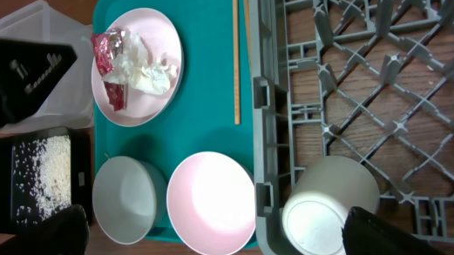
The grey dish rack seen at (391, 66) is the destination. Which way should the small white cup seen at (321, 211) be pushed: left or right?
right

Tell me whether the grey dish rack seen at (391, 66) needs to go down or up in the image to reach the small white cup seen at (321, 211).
down

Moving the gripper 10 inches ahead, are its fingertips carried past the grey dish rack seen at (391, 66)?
yes

